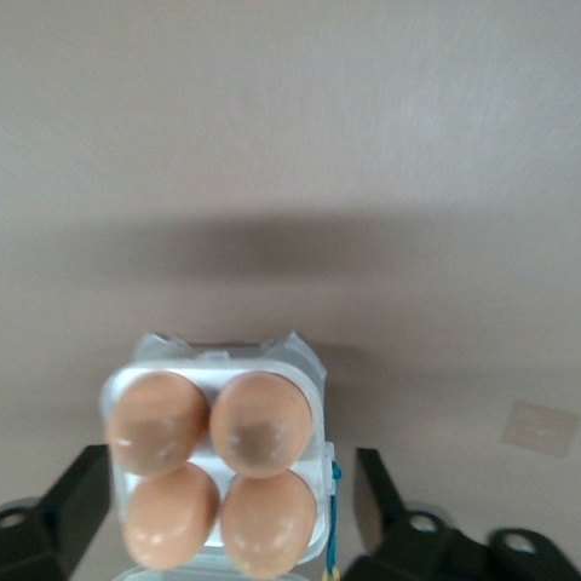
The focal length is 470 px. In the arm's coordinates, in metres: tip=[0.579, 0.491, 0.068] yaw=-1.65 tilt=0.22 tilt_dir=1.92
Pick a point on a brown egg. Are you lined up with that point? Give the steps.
Brown egg: at (262, 418)
Where the gripper would land: (247, 437)
Error right in the image ≈ 0.005 m
Error up in the image ≈ 0.005 m
Image right, in the arm's axes = (cos(yaw), sin(yaw)) = (cos(-1.65), sin(-1.65)) = (-0.079, -0.997)
Image up, in the arm's axes = (-sin(yaw), cos(yaw)) = (0.997, -0.079)
Move = error right × image right + error up × image up = 0.005 × (-0.079, -0.997) + 0.005 × (0.997, -0.079) = (0.005, -0.005) m
Goal = tip + move = (0.579, 0.491) + (0.005, -0.005) = (0.584, 0.486) m
Length of the move = √(0.005² + (-0.005)²) = 0.007 m
Lined up (within 0.02 m)? 0.007 < 0.02, so yes
